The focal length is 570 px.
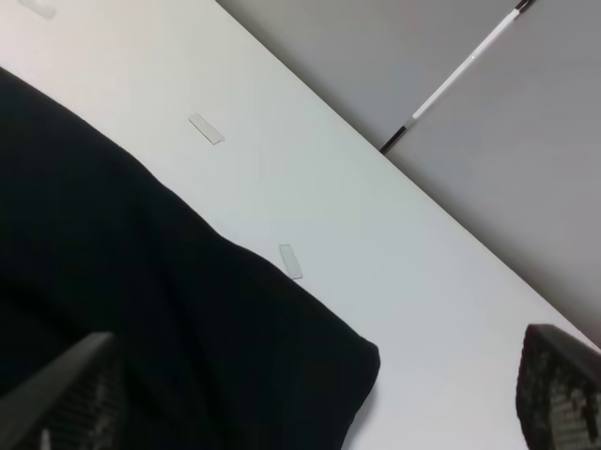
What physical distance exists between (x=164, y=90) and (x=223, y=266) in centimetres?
16.6

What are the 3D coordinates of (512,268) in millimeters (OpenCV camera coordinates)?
(204, 42, 560)

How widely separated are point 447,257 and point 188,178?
236mm

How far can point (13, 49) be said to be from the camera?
425mm

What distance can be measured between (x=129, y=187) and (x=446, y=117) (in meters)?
0.279

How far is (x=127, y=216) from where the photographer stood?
1.200ft

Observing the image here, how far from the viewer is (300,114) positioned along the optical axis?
20.37 inches

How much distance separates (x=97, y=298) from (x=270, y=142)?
210 mm

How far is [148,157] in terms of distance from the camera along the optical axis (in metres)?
0.429

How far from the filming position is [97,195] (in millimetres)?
362

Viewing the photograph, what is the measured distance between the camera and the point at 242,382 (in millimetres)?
363

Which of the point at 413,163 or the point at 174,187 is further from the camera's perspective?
the point at 413,163

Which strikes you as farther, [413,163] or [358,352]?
[413,163]

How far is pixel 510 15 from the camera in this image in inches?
17.05

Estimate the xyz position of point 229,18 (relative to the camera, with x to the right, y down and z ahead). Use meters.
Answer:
(-0.069, -0.196, 0.542)

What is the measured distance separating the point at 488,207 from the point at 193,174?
0.896 feet

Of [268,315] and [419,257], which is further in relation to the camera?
[419,257]

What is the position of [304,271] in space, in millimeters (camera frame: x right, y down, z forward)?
(2, 35, 437)

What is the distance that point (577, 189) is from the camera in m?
0.479

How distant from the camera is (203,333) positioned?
364 mm

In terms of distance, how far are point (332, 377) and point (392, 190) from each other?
7.63 inches
